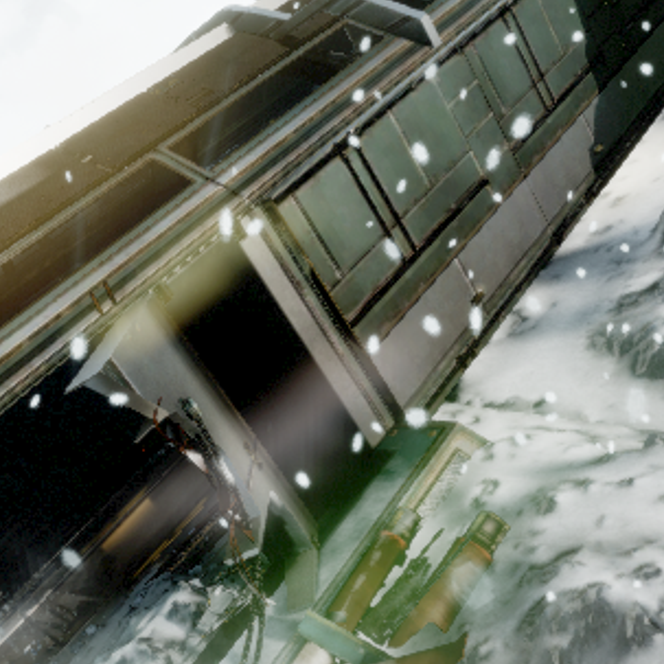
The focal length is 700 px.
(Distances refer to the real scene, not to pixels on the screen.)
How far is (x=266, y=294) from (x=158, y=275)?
1.06 metres

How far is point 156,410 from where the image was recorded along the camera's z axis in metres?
4.73

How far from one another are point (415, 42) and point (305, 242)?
11.8ft

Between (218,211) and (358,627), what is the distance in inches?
150

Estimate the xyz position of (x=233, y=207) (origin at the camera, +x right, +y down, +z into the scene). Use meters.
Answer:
(-0.97, -1.18, 6.59)

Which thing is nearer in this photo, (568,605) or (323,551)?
(568,605)

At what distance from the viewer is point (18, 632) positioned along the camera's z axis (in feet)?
28.4

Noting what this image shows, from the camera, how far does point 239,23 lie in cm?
1010

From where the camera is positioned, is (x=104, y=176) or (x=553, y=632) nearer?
(x=553, y=632)

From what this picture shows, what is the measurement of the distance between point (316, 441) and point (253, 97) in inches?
417

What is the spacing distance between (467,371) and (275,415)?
2594 millimetres

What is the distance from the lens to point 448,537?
5940mm

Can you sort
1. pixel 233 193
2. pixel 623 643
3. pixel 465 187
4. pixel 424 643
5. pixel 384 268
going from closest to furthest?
pixel 623 643
pixel 424 643
pixel 233 193
pixel 384 268
pixel 465 187

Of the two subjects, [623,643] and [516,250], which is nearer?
[623,643]

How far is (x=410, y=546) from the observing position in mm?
6080

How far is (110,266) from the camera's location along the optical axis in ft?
19.4

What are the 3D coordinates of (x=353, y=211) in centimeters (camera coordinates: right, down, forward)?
(17, -120, 716)

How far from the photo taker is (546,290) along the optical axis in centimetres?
880

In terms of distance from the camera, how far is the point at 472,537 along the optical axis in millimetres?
5299

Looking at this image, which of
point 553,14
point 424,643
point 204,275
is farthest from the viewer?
point 553,14

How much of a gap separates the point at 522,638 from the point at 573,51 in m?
8.30

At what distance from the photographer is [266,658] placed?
5421mm

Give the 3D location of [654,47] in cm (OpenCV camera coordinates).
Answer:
(488, -442, 1188)
